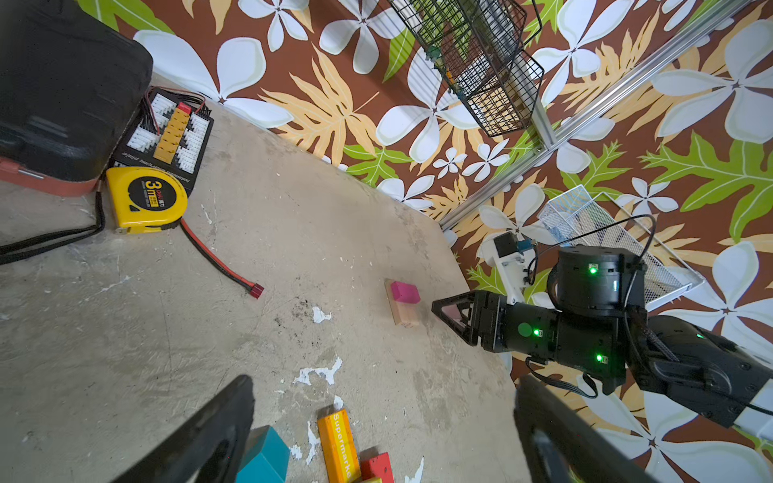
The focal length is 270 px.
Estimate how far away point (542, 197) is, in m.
0.789
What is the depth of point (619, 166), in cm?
68.0
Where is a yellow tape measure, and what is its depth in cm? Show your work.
Position in the image: (149, 195)
Edge pixels: (144, 167), (150, 232)
Apparent span = √((150 − 144)² + (232 − 167)²) = 65 px
True span ≈ 5.9 cm
Depth = focal length × true span / apparent span = 270 × 5.9 / 65 = 24.5 cm
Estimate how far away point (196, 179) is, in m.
0.328
